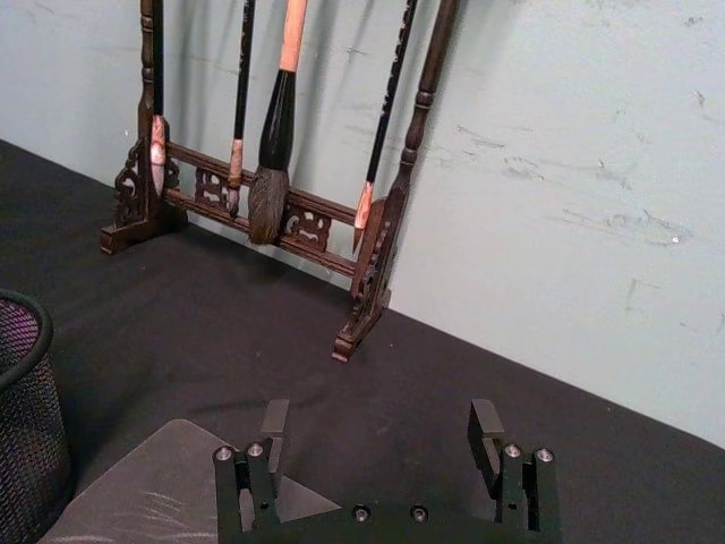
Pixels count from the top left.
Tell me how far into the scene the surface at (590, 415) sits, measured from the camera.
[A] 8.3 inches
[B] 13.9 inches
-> B
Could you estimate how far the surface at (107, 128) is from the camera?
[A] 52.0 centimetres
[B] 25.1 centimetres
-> A
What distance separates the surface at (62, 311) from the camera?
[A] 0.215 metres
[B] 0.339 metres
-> B
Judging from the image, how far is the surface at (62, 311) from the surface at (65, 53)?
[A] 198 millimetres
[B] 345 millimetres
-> B
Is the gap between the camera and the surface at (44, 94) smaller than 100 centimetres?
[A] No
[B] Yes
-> B
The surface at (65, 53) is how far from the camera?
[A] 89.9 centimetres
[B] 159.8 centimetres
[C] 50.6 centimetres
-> C
